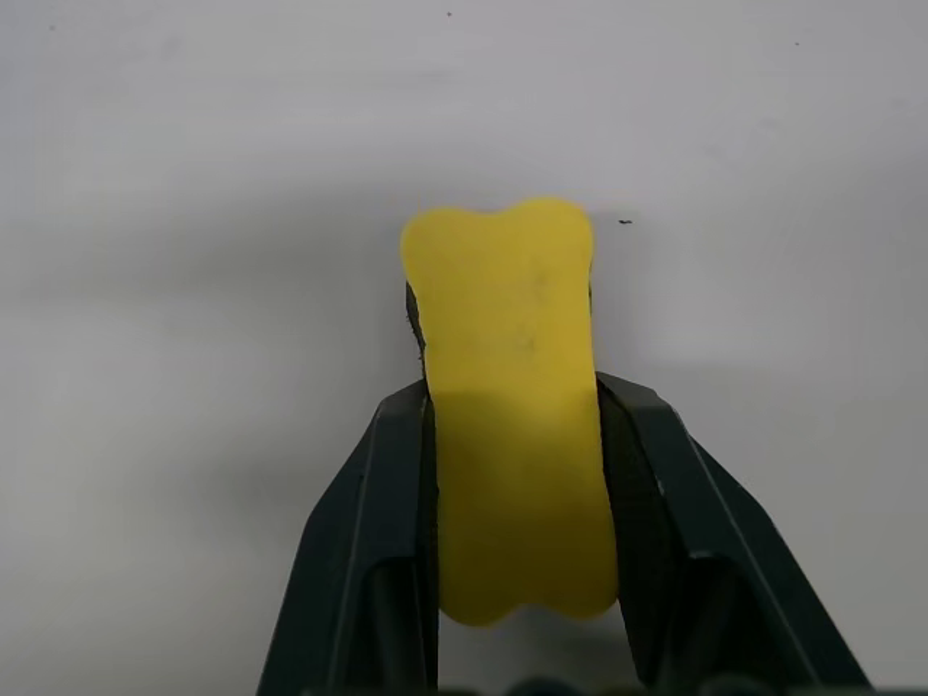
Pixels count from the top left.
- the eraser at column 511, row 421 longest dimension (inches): 2.3
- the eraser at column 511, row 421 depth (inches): 3.3
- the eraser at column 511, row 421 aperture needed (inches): 0.9
